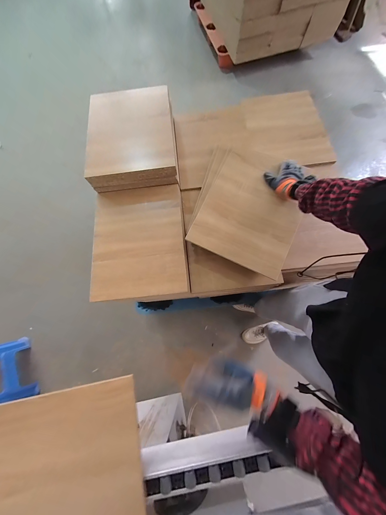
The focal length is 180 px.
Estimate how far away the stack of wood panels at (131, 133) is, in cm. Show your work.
Edges: (131, 89), (131, 189)
Real size ≈ 40.2 cm
Size in pixels = 189 − 89 = 100 px
Depth = focal length × real size ÷ size in pixels = 180 × 40.2 ÷ 100 = 72.4 cm
